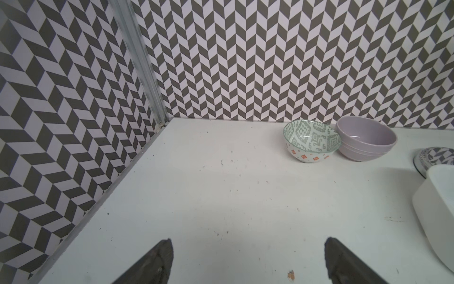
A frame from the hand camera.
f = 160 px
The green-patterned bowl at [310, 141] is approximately 0.121 m in width.
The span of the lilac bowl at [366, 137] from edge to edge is 0.111 m.
